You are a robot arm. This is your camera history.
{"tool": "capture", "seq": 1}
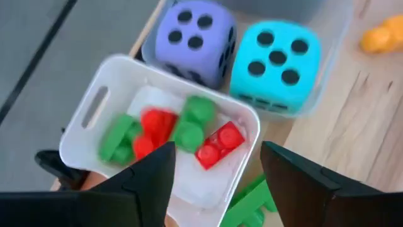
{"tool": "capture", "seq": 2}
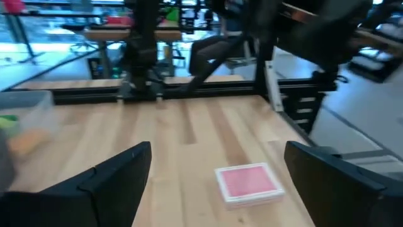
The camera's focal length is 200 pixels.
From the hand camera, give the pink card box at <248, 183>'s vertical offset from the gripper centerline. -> Down by 15.0cm.
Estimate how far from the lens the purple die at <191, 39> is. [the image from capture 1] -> 21.9cm.
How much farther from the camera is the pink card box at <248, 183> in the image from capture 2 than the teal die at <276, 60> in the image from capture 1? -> 11.4cm.
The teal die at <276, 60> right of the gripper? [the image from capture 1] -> Yes.
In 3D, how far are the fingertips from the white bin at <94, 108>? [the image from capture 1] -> 21.1cm.
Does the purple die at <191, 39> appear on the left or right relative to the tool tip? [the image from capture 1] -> Left.
